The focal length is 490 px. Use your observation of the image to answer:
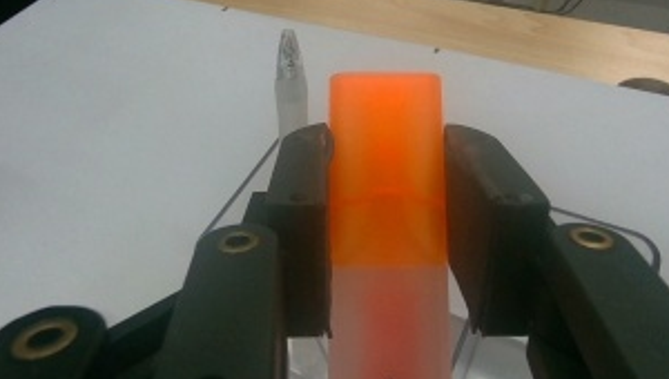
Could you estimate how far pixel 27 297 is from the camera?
0.273 metres

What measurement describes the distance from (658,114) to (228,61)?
0.308 m

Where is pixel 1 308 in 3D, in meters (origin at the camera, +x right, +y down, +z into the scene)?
(-0.181, 0.065, 0.271)

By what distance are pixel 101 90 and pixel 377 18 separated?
240 mm

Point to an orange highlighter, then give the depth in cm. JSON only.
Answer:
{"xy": [386, 237], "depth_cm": 9.2}

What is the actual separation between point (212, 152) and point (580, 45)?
29.8 cm

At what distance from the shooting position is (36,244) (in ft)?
0.971

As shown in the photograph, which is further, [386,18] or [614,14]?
[614,14]

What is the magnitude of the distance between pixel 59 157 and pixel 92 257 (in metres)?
0.099

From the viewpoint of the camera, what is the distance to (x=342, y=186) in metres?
0.095

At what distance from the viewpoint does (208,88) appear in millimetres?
368

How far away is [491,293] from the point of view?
77mm

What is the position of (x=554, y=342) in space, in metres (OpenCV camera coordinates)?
(0.032, 0.022, 0.071)

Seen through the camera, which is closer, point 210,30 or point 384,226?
point 384,226

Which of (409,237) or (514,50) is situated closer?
(409,237)

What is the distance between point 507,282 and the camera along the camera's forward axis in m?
0.076

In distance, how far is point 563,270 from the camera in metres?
0.065

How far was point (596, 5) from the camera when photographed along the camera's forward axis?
1511 millimetres
